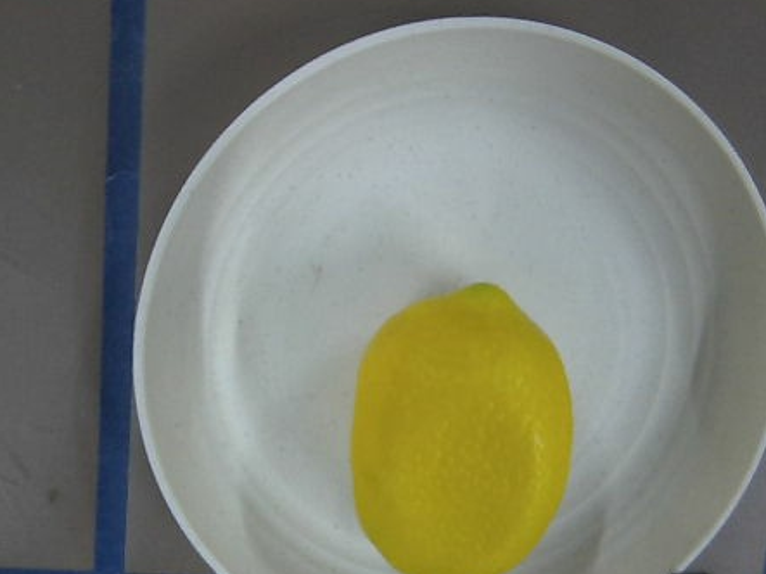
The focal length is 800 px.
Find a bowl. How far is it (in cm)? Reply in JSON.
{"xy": [445, 154], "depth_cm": 25.0}
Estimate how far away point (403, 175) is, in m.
0.250
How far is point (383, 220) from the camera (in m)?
0.253
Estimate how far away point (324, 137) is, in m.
0.242
